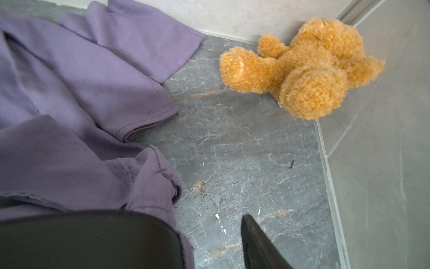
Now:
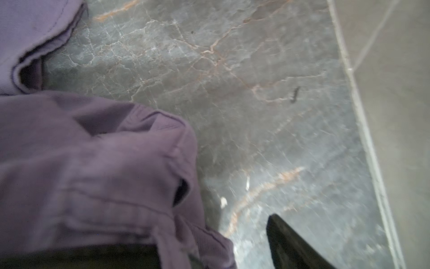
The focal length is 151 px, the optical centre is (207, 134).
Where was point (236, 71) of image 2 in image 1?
[260, 142]
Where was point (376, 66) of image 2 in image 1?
[339, 158]
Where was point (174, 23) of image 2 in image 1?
[231, 108]
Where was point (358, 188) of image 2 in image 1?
[325, 232]
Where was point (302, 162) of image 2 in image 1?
[292, 206]
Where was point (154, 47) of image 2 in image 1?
[218, 118]
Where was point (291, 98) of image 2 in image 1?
[289, 165]
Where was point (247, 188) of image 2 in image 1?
[258, 214]
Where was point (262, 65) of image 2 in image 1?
[275, 142]
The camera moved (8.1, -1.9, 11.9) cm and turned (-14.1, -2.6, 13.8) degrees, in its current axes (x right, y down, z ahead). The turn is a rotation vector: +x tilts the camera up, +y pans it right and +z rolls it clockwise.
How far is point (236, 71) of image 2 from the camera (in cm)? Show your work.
Match in image 1: (260, 142)
Lens distortion: small, but non-square pixels can throw off triangulation
Depth ≈ 17.9 cm
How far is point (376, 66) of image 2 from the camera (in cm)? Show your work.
Match in image 1: (339, 158)
Lens distortion: small
Corrected for the turn = (339, 158) rotated by (14.1, 2.6, -13.8) degrees = (352, 86)
Parallax in x = 352 - 376 = -24 px
Pixels from centre = 352 - 207 = 145 px
Depth = (focal length × move right - pixels from centre × move ahead) / parallax = (151 × 8.1 - 145 × 11.9) / (-24) = (1223.1 - 1725.5) / (-24) = -502.4 / (-24) = 20.9 cm
